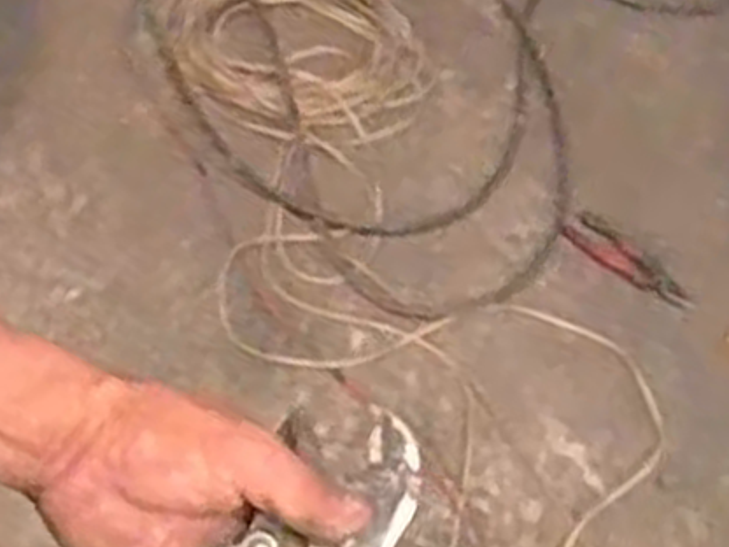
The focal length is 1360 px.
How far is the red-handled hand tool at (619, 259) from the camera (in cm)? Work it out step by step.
Opposite edges: (570, 218), (689, 308)
Physical size across the line of sight ≈ 19.8 cm
Apparent size = √((689 - 570)² + (308 - 218)²) = 149 px
Distance = focal length × physical size / apparent size = 1360 × 19.8 / 149 = 180.7 cm
